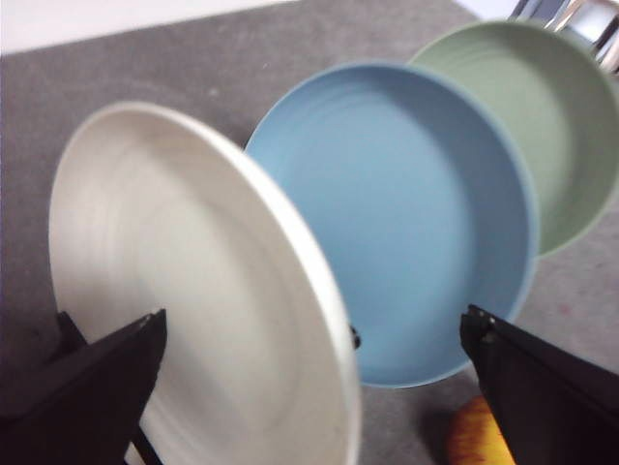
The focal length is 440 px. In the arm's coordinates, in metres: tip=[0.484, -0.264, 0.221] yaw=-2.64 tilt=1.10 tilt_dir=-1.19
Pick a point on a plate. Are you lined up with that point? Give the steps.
Plate: pixel (183, 291)
Where the gripper would land if lowered straight down: (274, 437)
Gap right in the picture ≈ -0.050 m
Gap up in the picture ≈ 0.067 m
Picture right, in the arm's axes = (cos(yaw), sin(yaw)) = (cos(-2.64), sin(-2.64)) = (-0.877, -0.481)
Picture up, in the arm's axes = (-sin(yaw), cos(yaw)) = (0.481, -0.877)
Move = gap right * picture right + gap up * picture up = -0.050 * (-0.877, -0.481) + 0.067 * (0.481, -0.877) = (0.076, -0.035) m
Goal = tip + move = (0.484, -0.264) + (0.076, -0.035) = (0.560, -0.299) m
Distance to move = sqrt(0.076^2 + (-0.035)^2) = 0.084 m
Lined up (within 0.02 m)? 0.084 >= 0.02, so no
